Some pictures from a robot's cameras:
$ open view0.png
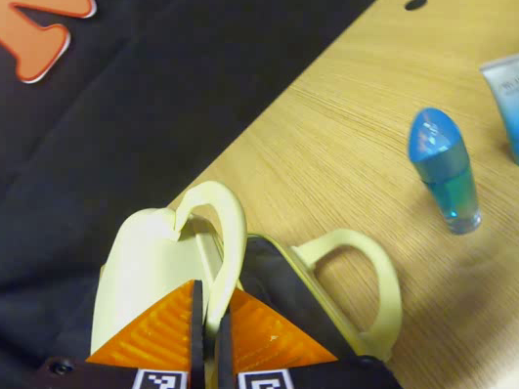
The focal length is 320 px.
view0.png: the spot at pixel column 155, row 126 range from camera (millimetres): 611
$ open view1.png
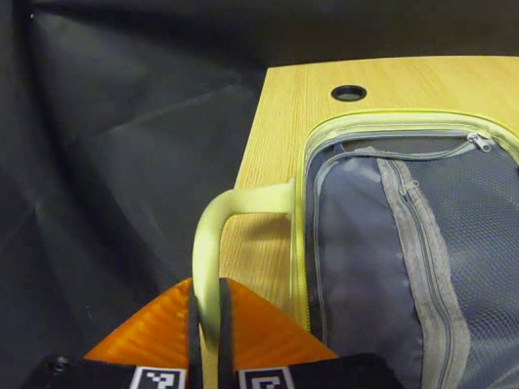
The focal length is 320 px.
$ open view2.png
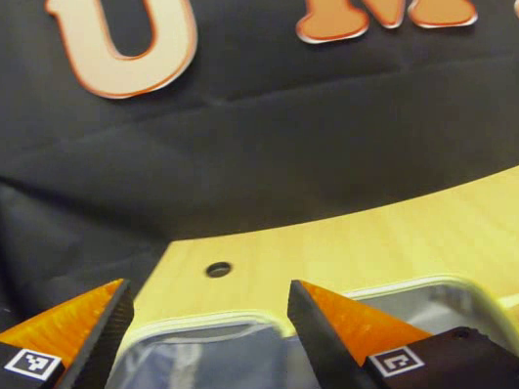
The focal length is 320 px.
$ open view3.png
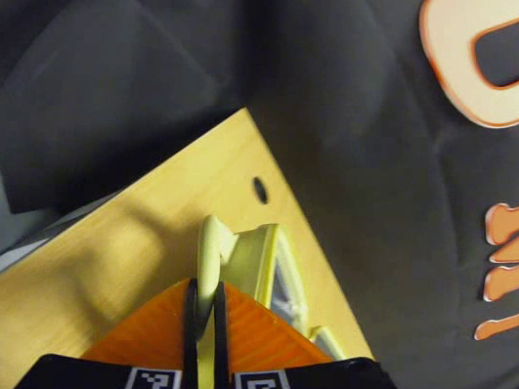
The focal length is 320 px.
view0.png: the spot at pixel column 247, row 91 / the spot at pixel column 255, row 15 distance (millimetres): 188
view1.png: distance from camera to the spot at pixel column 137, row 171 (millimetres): 654
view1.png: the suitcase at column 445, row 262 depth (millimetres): 200
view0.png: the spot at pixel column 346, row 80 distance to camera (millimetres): 543
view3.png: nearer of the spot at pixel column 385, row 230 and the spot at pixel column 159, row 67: spot at pixel column 159, row 67
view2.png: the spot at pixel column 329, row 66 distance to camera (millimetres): 516
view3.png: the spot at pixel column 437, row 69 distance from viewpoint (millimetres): 482
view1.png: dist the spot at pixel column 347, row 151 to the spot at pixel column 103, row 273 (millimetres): 711
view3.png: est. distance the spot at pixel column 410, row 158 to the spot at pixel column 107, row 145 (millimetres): 701
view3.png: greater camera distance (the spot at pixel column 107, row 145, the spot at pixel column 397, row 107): spot at pixel column 107, row 145
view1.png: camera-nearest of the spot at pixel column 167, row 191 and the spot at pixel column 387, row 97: spot at pixel column 387, row 97
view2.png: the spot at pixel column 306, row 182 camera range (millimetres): 649
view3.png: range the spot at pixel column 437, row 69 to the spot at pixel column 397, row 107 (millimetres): 123
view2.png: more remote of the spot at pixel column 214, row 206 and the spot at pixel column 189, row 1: spot at pixel column 214, row 206
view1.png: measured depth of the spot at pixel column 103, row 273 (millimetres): 721
